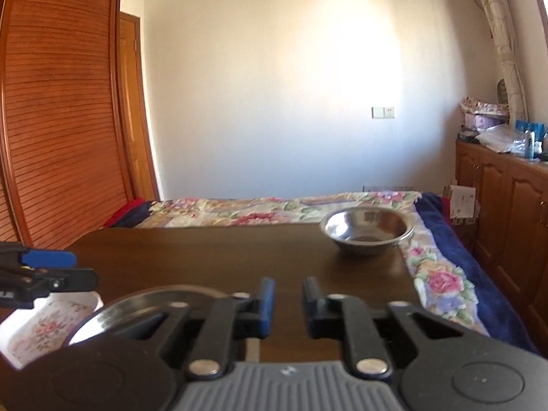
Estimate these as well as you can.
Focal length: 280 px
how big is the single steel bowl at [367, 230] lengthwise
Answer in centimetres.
I'd say 12.0 cm.
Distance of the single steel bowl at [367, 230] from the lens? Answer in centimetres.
Approximately 39.9 cm.
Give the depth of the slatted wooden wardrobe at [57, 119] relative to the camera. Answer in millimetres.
It's roughly 795 mm from the lens.
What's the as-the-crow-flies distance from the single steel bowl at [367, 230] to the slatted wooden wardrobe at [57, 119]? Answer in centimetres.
Best guess: 120.2 cm.
